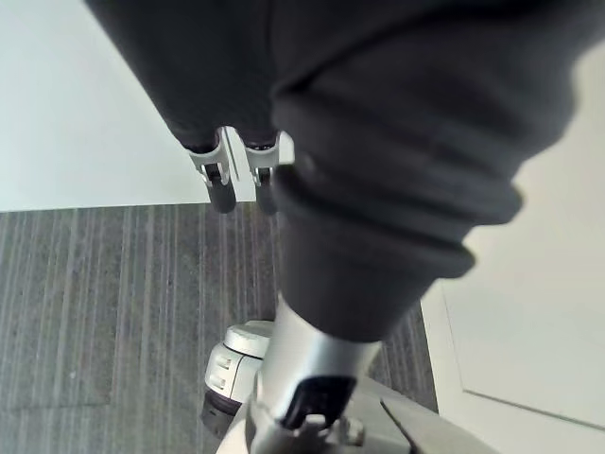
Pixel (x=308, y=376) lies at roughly 0.068 metres from the camera.
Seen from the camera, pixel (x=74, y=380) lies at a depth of 0.507 metres.
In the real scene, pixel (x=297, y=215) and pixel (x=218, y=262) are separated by 0.556 metres, point to point.
